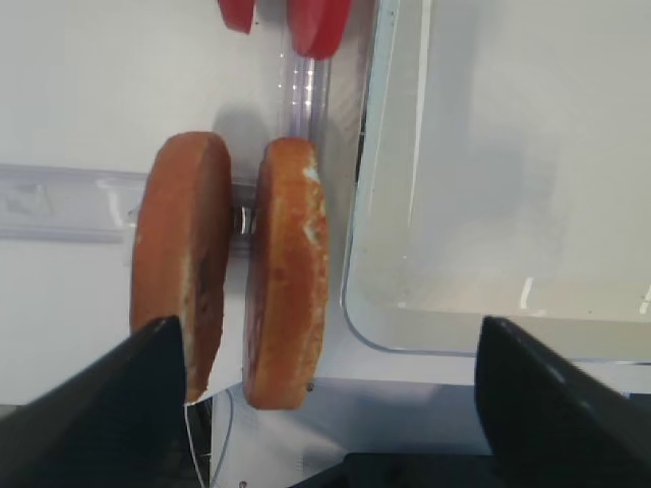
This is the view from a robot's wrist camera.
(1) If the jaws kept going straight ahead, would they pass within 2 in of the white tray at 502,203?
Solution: No.
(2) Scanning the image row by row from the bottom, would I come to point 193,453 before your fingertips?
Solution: Yes.
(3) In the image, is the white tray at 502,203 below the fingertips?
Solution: No.
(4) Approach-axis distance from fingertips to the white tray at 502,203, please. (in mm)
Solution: 124
